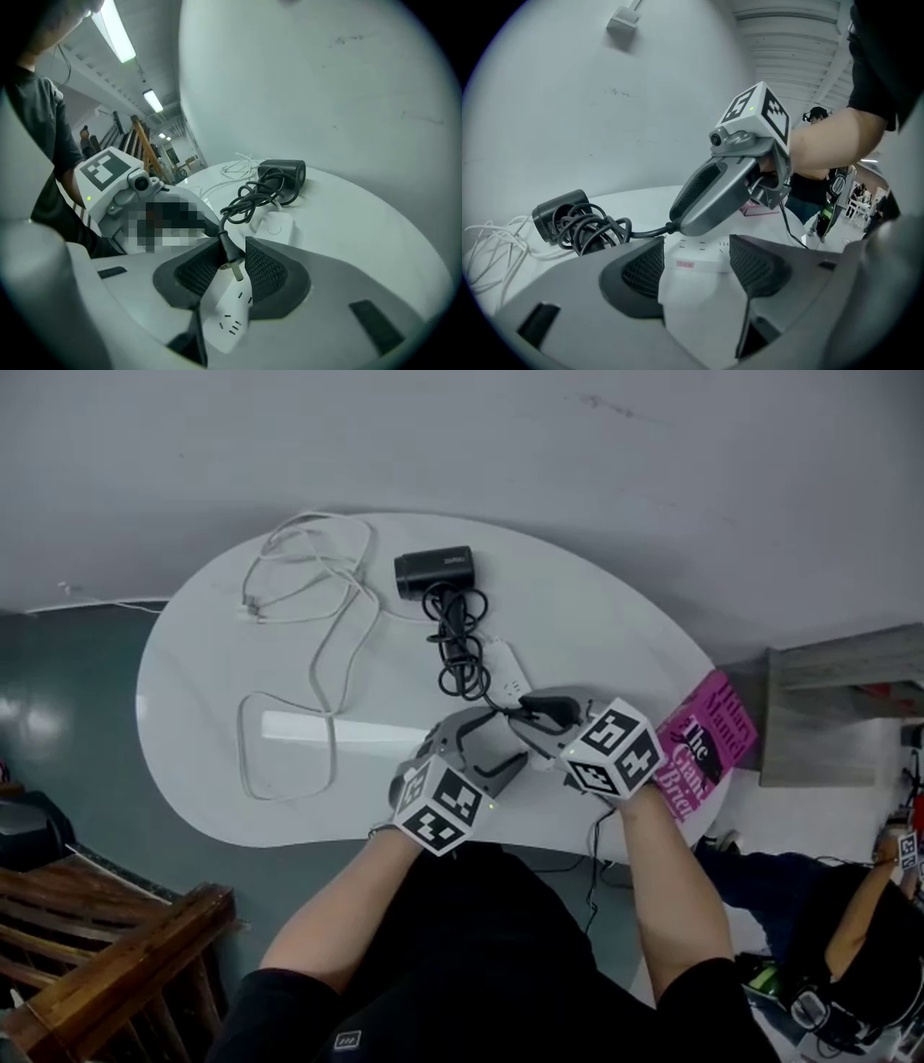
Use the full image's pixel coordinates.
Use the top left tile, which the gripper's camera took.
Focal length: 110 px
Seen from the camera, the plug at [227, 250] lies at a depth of 3.7 inches.
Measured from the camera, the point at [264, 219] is 7.1 inches away.
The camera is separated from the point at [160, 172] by 90.7 inches.
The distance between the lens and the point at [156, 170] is 89.1 inches.
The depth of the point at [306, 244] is 5.4 inches.
